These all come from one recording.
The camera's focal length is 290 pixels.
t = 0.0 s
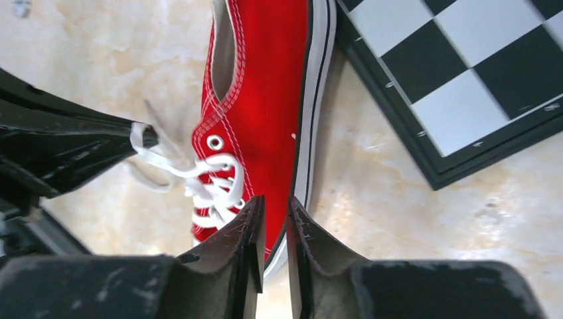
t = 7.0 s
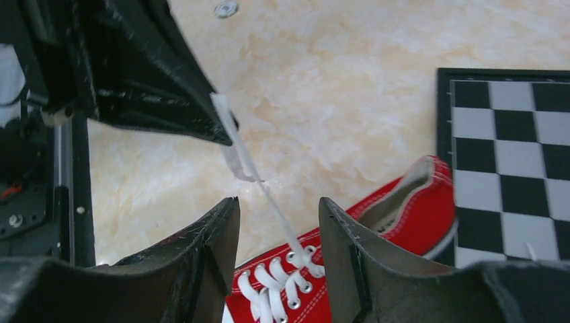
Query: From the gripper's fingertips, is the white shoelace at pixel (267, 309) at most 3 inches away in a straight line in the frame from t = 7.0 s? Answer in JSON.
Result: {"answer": false}
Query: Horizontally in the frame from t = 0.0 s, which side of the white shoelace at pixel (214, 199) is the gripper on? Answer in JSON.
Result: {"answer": "right"}
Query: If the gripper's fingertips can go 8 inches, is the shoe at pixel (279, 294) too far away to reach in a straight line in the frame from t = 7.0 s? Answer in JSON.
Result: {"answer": false}
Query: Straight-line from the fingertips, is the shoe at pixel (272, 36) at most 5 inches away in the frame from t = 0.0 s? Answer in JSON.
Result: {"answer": true}
